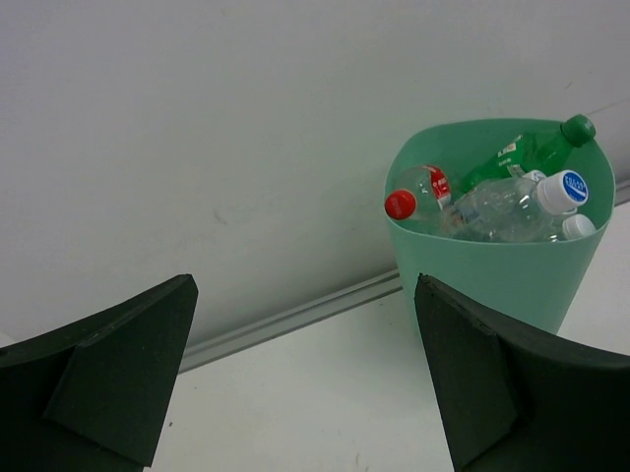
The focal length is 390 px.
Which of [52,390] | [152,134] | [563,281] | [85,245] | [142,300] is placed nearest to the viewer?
[52,390]

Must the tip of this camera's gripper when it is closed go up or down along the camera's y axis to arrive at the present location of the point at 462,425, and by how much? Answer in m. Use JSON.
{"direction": "down", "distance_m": 0.032}

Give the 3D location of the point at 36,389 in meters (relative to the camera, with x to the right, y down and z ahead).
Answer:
(-0.050, 0.027, 0.067)

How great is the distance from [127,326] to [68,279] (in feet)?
1.875

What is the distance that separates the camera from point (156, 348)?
0.379ft

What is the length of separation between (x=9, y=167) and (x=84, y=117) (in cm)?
11.2

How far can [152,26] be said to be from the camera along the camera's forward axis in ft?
1.324

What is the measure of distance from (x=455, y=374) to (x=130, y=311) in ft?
0.300

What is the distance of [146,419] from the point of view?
4.30 inches

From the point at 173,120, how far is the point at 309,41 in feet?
0.618

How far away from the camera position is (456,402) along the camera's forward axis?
0.107 metres

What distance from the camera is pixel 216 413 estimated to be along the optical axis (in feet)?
1.854

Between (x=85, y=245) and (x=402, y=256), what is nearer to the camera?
(x=402, y=256)

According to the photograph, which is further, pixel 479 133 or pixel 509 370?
pixel 479 133

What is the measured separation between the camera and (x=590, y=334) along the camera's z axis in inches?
20.26

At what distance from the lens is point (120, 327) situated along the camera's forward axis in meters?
0.095

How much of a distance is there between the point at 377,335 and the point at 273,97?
0.375 meters

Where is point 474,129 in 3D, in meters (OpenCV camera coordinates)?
(0.199, -0.137, 0.490)

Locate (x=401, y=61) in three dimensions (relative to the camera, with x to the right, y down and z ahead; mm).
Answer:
(105, -224, 491)

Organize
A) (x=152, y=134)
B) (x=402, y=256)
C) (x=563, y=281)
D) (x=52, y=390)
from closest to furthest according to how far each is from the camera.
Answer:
(x=52, y=390)
(x=563, y=281)
(x=402, y=256)
(x=152, y=134)

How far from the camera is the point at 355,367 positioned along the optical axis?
22.21 inches

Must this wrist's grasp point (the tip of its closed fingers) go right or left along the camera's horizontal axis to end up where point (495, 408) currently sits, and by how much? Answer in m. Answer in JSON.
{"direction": "right", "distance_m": 0.045}

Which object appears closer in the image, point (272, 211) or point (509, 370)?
point (509, 370)

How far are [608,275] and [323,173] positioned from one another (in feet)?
1.480

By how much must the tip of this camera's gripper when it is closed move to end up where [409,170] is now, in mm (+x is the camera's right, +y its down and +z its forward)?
(113, -95, 297)

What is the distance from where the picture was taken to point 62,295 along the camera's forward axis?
581mm

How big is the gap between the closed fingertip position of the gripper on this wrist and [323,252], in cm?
50.5
